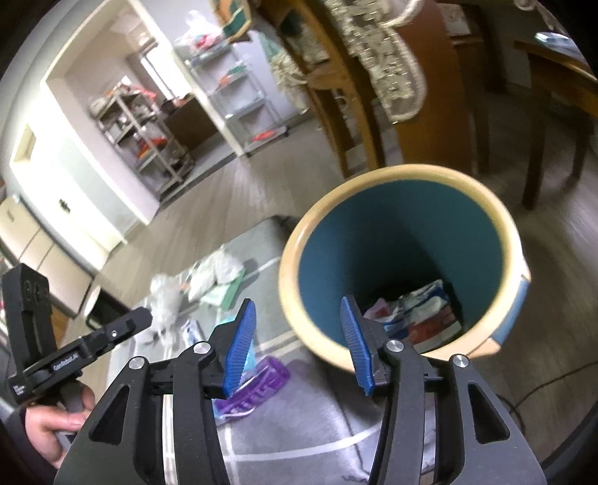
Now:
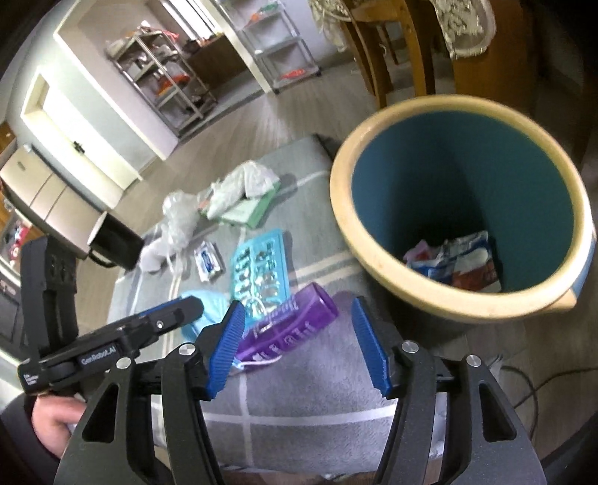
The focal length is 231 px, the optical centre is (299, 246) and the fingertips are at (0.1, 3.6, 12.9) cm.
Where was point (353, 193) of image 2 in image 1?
[299, 280]
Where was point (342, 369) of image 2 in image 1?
[298, 416]
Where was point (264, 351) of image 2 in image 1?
[239, 406]
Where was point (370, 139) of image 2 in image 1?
[314, 225]
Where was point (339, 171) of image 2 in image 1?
[286, 263]
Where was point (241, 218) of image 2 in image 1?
[216, 301]
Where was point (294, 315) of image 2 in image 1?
[255, 380]
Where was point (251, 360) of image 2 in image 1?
[230, 413]
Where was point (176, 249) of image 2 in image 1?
[165, 325]
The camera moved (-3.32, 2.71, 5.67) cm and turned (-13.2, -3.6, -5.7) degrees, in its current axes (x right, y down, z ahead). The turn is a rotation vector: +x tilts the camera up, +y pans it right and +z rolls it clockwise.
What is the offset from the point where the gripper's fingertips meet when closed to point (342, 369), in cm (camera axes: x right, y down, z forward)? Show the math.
Match in image 1: (298, 416)
Lens distortion: too large to triangulate
Estimated depth ≈ 14.4 cm
Right of the camera ≈ 3.0 cm
Down from the camera ≈ 8.7 cm
Offset = (right, down, depth) - fingertips = (3.0, 8.7, 14.4) - (0.1, 3.6, 12.9) = (2.9, 5.1, 1.5) cm
Between the fingers? no
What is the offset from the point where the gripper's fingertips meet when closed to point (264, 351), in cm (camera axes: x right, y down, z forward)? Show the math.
Match in image 1: (239, 406)
Lens distortion: too large to triangulate
Estimated depth ≈ 15.1 cm
Right of the camera ≈ -2.6 cm
Down from the camera ≈ 7.5 cm
Offset = (right, down, depth) - fingertips = (-2.6, 7.5, 15.1) - (0.1, 3.6, 12.9) = (-2.7, 3.9, 2.2) cm
Between the fingers? no
